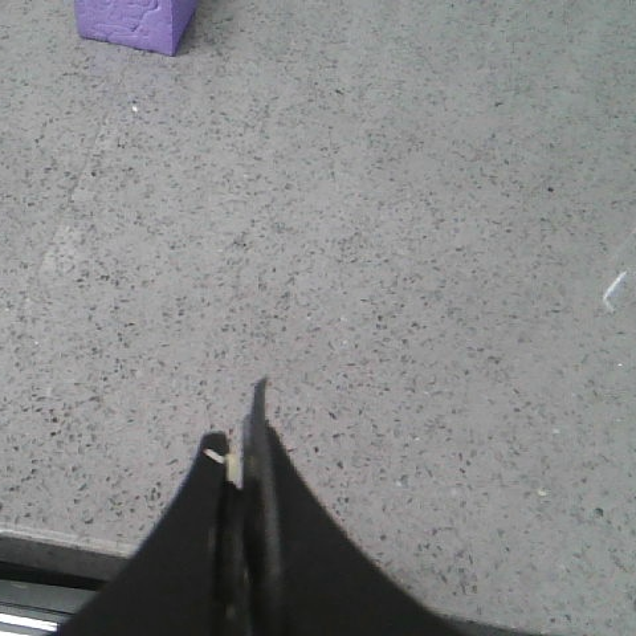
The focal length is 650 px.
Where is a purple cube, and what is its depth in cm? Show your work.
Position in the image: (151, 25)
Opposite edges: (78, 27), (184, 27)
Span in the image = 184 − 78 = 106 px
Physical span ≈ 6.3 cm
Depth = focal length × physical span / span in the image = 650 × 6.3 / 106 = 38.6 cm
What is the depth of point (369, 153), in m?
0.352
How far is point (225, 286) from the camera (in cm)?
29.0
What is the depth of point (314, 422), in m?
0.254
